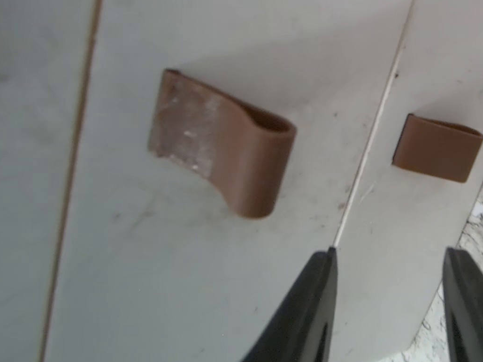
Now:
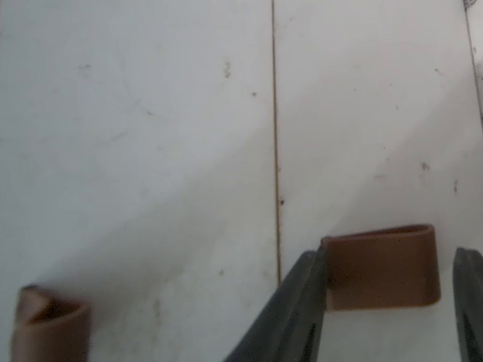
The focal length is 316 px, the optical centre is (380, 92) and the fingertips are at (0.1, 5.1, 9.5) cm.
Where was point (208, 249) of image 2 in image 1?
[332, 92]
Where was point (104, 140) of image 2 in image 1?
out of view
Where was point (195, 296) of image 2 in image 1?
[311, 125]
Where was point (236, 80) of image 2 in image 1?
out of view
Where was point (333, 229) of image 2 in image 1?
[417, 110]
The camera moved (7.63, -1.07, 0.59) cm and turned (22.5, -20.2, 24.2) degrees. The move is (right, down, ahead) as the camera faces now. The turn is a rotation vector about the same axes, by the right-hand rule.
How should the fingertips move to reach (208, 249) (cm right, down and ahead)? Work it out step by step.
Match in image 1: (332, 92)
Lens distortion: small
Without the rotation = (332, 92) rotated by (-22.5, 20.2, -24.2) degrees = (477, 218)
Disparity in x = 477 − 208 = 269 px
Pixels from centre = 477 − 380 = 97 px
Depth = (focal length × move right − pixels from centre × move ahead) / disparity = (316 × 7.63 − 97 × 0.59) / 269 = (2411.08 − 57.23) / 269 = 2353.85 / 269 = 8.8 cm
Right of the camera ≈ -4.8 cm
Down from the camera ≈ 4.1 cm
From the fingertips = (right, down, depth) − fingertips = (-4.8, 4.1, 8.8) − (0.1, 5.1, 9.5) = (-4.9, -1.0, -0.7) cm
Between the fingers? maybe
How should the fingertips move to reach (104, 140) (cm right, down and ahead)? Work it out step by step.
Match in image 1: out of view, so can't triangulate
Depth by eye ≈ 8.9 cm
Right of the camera = (x − centre x) × depth / focal length = (104 − 380) × 8.9 / 316 = -7.8 cm
Down from the camera = (y − centre y) × depth / focal length = (140 − 92) × 8.9 / 316 = 1.4 cm
From the fingertips = (right, down, depth) − fingertips = (-7.8, 1.4, 8.9) − (0.1, 5.1, 9.5) = (-7.9, -3.7, -0.6) cm
Between the fingers? no
